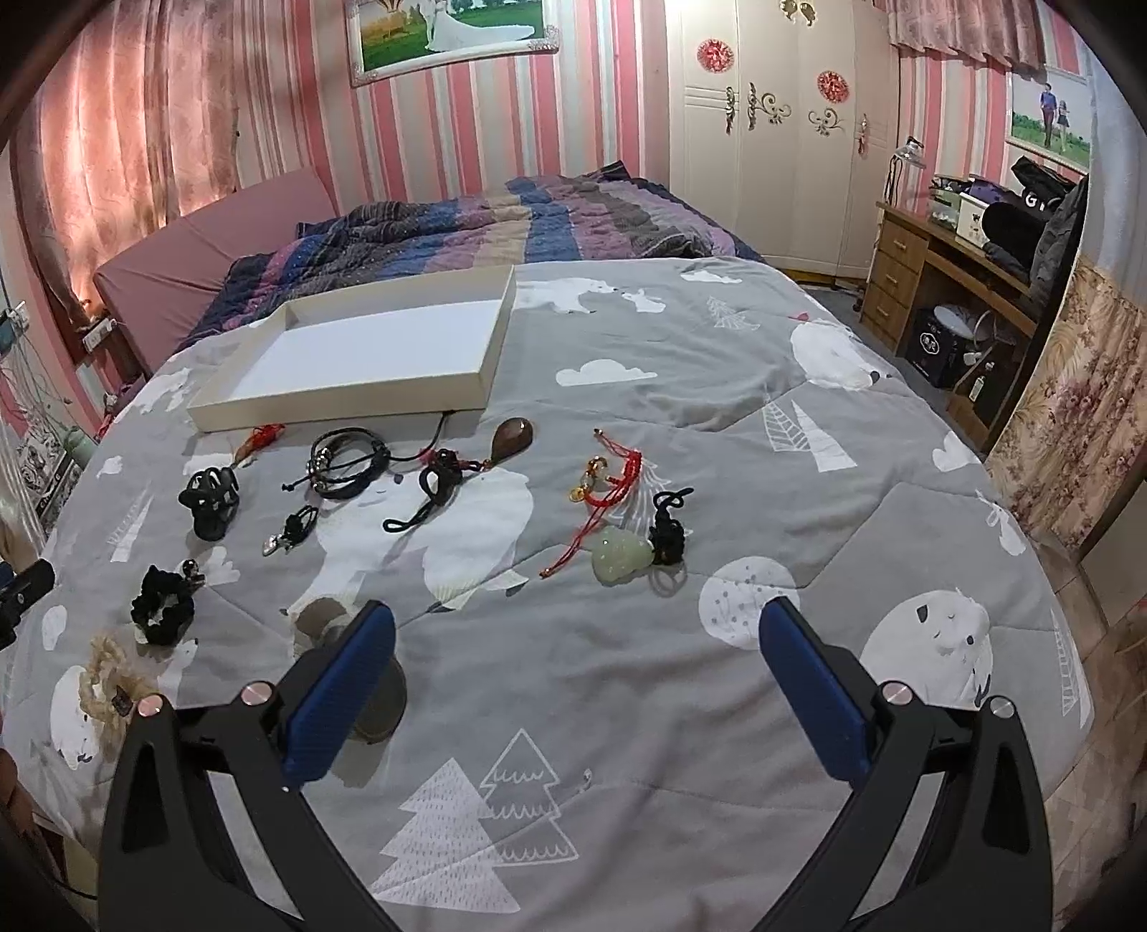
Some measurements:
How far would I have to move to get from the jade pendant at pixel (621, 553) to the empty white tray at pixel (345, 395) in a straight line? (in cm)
24.6 cm
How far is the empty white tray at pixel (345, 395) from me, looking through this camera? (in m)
0.315 m
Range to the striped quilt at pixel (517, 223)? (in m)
1.514 m
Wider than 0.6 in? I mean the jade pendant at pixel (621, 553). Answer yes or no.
yes
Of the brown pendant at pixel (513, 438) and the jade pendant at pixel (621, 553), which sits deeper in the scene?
the brown pendant
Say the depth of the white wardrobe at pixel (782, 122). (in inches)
67.3 in
